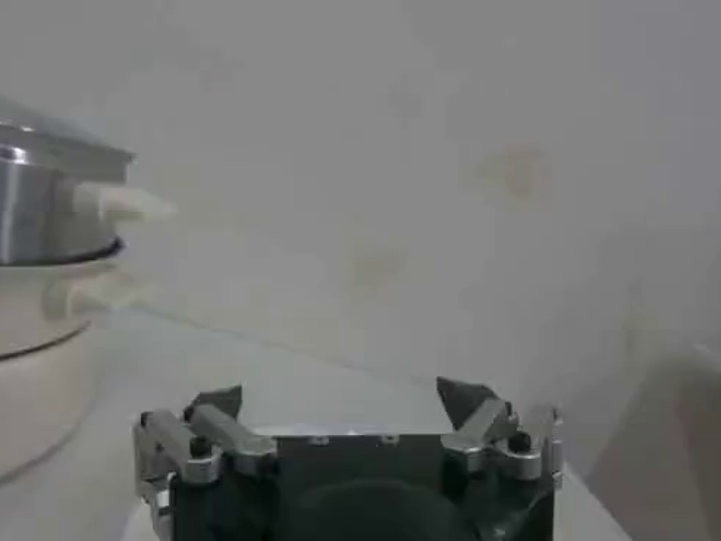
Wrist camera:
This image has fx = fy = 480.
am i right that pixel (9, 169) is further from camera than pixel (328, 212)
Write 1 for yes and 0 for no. 0
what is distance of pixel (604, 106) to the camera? Approx. 64.0 centimeters.
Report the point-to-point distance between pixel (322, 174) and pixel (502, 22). Approx. 29.5 centimeters.
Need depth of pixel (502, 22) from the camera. Approx. 62.0 centimeters.
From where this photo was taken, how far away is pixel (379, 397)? Approx. 59.0 centimeters.
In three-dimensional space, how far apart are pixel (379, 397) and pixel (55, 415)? Approx. 36.9 centimeters.
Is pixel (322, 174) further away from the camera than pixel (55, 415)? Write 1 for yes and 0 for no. 1
